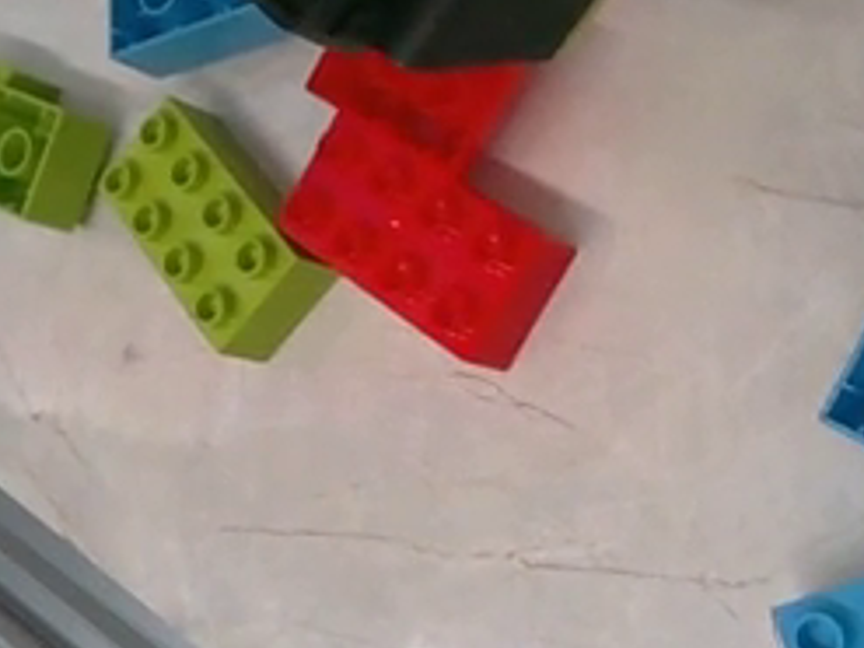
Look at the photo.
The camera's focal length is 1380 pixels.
**If x runs from the photo's left edge rightward, is the lime green lego near x=183, y=187's x minus the green brick near x=36, y=152's x negative?**
no

**If the green brick near x=36, y=152 rolls and bumps the lime green lego near x=183, y=187, does the lime green lego near x=183, y=187 get pushed right or left as the camera sees it?**
right

